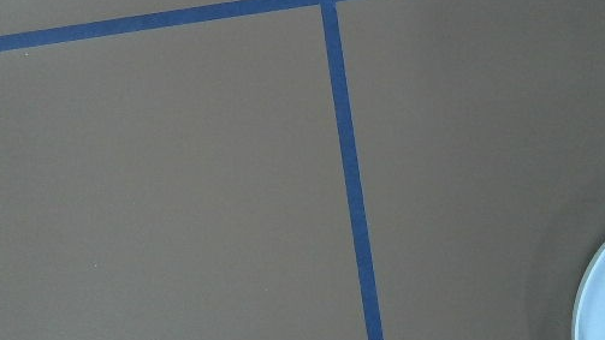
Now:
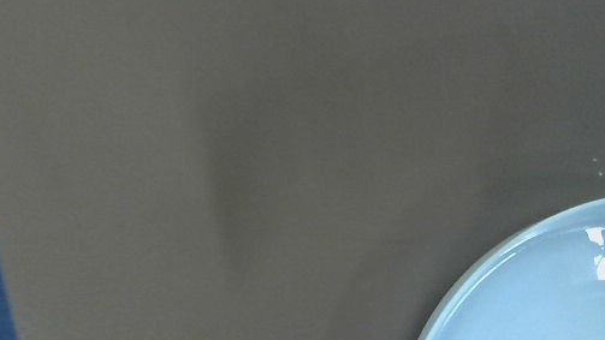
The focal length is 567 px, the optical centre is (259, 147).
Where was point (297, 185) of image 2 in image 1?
[525, 158]
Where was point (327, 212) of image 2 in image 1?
[541, 175]
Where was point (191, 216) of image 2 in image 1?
[463, 168]
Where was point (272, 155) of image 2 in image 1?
[512, 139]
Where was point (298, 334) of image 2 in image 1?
[516, 243]
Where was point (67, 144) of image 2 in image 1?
[400, 121]
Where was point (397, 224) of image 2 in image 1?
[582, 187]
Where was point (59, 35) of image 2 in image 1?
[402, 61]
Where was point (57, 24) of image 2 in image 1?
[401, 56]
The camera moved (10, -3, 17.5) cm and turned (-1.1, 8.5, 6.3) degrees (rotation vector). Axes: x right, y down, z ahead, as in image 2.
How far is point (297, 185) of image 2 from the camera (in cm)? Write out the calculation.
Match in image 1: (525, 158)
Lens distortion: small
Corrected for the turn = (525, 158) rotated by (1.1, -8.5, -6.3) degrees = (428, 124)
Parallax in x = 428 - 297 = 131 px
Pixels from centre = 428 - 259 = 169 px
Depth = (focal length * move right - pixels from centre * move ahead) / parallax = (567 * 10 - 169 * 17.5) / 131 = (5670 - 2957.5) / 131 = 2712.5 / 131 = 20.7 cm
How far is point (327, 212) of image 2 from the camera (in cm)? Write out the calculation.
Match in image 1: (541, 175)
Lens distortion: small
Corrected for the turn = (541, 175) rotated by (1.1, -8.5, -6.3) degrees = (443, 138)
Parallax in x = 443 - 327 = 116 px
Pixels from centre = 443 - 259 = 184 px
Depth = (focal length * move right - pixels from centre * move ahead) / parallax = (567 * 10 - 184 * 17.5) / 116 = (5670 - 3220) / 116 = 2450 / 116 = 21.1 cm
